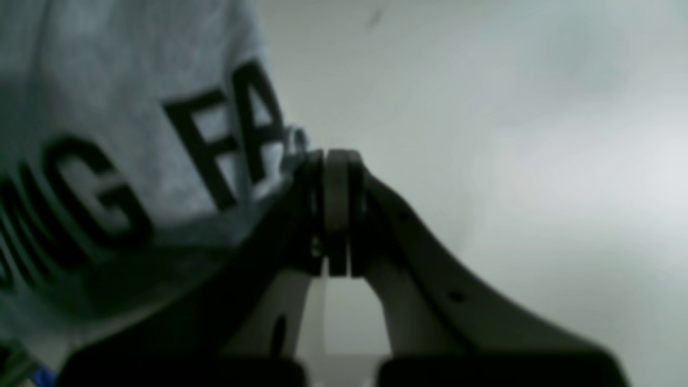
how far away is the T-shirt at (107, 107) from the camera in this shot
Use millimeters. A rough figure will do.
124 mm
